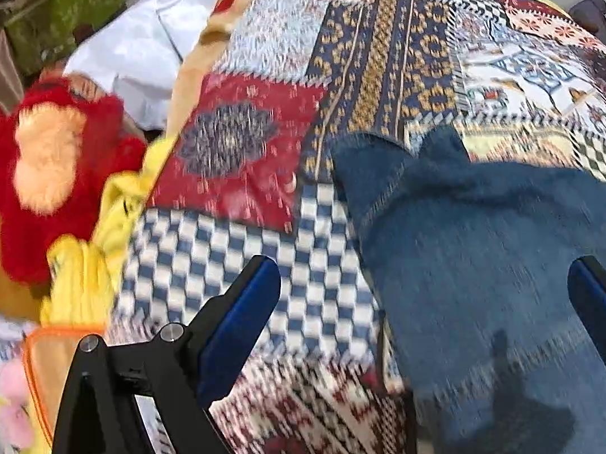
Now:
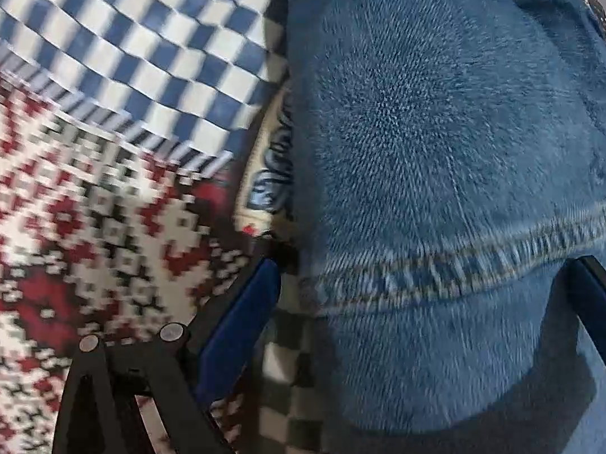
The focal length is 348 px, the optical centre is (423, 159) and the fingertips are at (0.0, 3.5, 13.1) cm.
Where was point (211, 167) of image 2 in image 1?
[365, 363]
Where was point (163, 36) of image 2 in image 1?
[307, 302]
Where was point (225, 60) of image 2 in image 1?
[350, 304]
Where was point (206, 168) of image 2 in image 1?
[362, 364]
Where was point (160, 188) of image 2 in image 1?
[339, 380]
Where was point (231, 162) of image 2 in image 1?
[373, 357]
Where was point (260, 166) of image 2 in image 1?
[389, 355]
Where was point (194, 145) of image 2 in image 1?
[351, 354]
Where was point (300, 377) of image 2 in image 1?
out of view
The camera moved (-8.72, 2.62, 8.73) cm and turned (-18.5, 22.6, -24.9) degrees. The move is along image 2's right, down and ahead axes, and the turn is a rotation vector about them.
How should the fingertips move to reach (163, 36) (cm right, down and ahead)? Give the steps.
Same point in image 1: (307, 302)
Lens distortion: too large to triangulate
Depth by eye: about 11.5 cm
Right of the camera: about -11.6 cm
Down from the camera: about -5.5 cm
From the fingertips = (right, down, depth) - fingertips = (-11.6, -5.5, 11.5) - (0.0, 3.5, 13.1) = (-11.6, -9.0, -1.6) cm
Would the fingertips close on that exact spot? no
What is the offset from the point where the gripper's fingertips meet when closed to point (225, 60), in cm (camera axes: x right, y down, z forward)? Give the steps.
Same point in image 1: (350, 304)
Lens distortion: too large to triangulate
Depth by eye: about 13.4 cm
Right of the camera: about -9.0 cm
Down from the camera: about -4.5 cm
From the fingertips = (right, down, depth) - fingertips = (-9.0, -4.5, 13.4) - (0.0, 3.5, 13.1) = (-9.0, -8.0, 0.3) cm
Would the fingertips close on that exact spot? no
